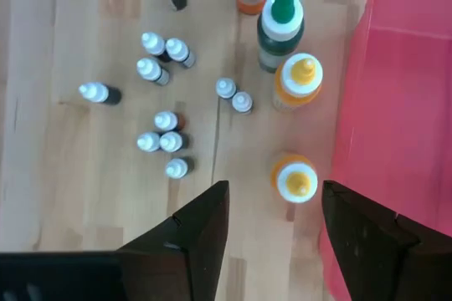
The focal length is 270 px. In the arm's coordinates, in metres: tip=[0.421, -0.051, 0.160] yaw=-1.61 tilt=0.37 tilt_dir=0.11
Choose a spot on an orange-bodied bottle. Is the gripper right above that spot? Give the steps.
Orange-bodied bottle: at (294, 177)
Spot straight below the gripper: (277, 179)
Gap right in the picture ≈ 0.010 m
Gap up in the picture ≈ 0.001 m
Picture right, in the arm's axes = (cos(yaw), sin(yaw)) = (cos(-1.61), sin(-1.61)) = (-0.039, -0.999)
Picture up, in the arm's axes = (-sin(yaw), cos(yaw)) = (0.999, -0.039)
Move = gap right × picture right + gap up × picture up = 0.010 × (-0.039, -0.999) + 0.001 × (0.999, -0.039) = (0.001, -0.010) m
Goal = tip + move = (0.421, -0.051) + (0.001, -0.010) = (0.422, -0.061) m
Distance to move = √(0.001² + (-0.010)²) = 0.010 m
Lined up (within 0.02 m)? 0.010 < 0.02, so yes
